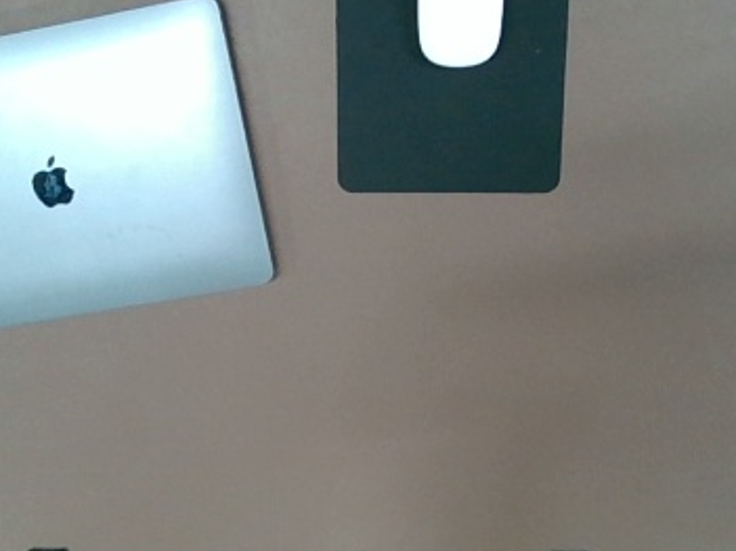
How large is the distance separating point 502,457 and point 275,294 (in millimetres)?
226

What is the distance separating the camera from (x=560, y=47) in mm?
585

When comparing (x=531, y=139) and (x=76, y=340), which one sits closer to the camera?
(x=531, y=139)

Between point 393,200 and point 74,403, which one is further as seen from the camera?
point 74,403

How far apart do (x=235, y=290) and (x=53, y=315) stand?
0.147 m

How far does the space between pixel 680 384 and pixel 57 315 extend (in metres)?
0.494

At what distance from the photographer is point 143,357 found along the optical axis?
64.7 centimetres

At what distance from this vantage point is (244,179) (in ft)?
1.984

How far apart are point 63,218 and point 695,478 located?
542 millimetres

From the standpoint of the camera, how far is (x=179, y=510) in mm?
678

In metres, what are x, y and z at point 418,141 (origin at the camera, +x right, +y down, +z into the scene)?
(0.037, -0.099, 0.604)

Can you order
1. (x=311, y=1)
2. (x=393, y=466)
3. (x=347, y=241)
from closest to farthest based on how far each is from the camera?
1. (x=311, y=1)
2. (x=347, y=241)
3. (x=393, y=466)

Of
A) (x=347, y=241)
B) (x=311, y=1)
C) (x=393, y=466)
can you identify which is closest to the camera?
(x=311, y=1)

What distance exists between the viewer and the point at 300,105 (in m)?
0.600

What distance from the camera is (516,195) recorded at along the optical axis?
611 mm

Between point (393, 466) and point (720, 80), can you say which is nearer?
point (720, 80)

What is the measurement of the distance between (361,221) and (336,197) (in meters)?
0.026

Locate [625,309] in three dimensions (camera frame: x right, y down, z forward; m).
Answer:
(0.199, 0.026, 0.628)

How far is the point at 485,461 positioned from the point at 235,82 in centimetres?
35.6

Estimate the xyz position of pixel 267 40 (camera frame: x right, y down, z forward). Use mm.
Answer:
(-73, -170, 589)

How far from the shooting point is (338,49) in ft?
1.935

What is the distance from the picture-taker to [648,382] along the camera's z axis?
641 millimetres

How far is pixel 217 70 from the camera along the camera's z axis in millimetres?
586
